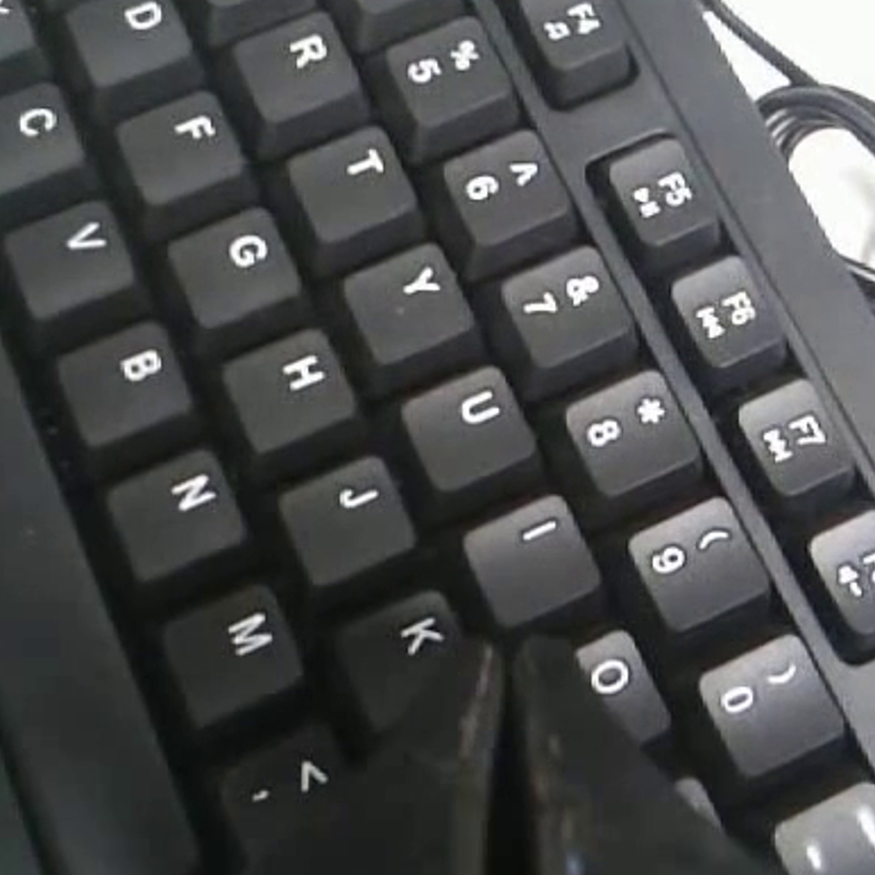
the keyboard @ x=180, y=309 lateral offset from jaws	Left by 4.2 cm
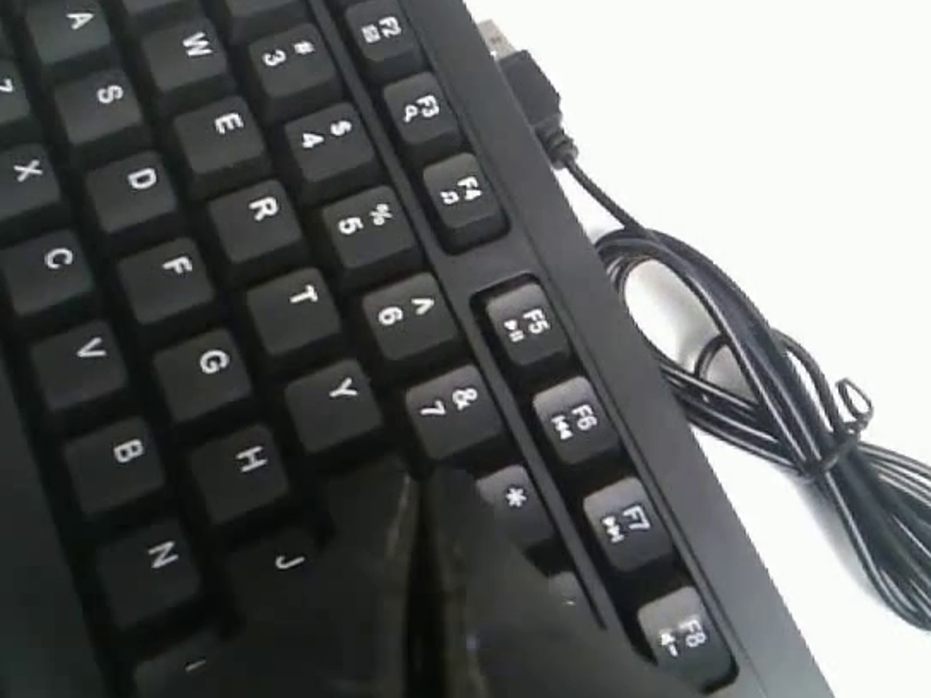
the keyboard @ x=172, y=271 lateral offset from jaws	Left by 4.4 cm
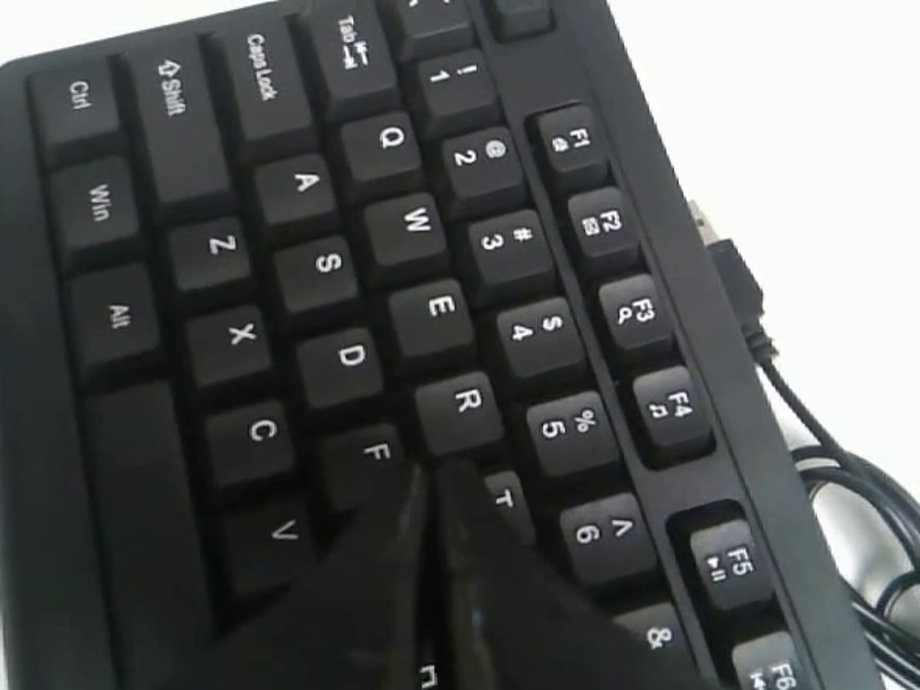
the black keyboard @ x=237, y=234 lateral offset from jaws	Left by 3.7 cm
